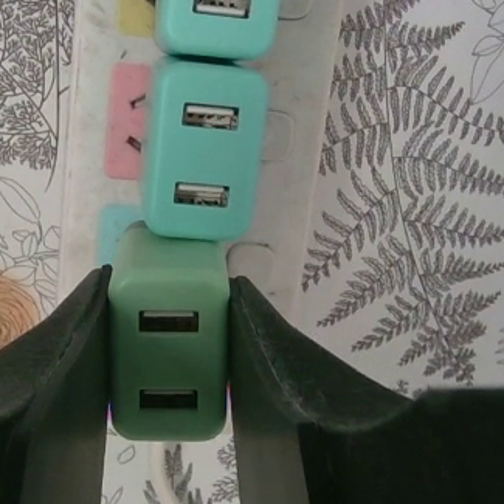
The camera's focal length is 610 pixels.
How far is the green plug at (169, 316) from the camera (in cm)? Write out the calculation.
Physical size ≈ 4.4 cm
Edge pixels: (169, 239), (169, 441)
Size in pixels = 441 - 239 = 202 px
Depth = focal length · physical size / size in pixels = 610 · 4.4 / 202 = 13.3 cm
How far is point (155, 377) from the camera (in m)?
0.128
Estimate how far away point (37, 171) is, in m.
0.211
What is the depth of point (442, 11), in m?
0.211
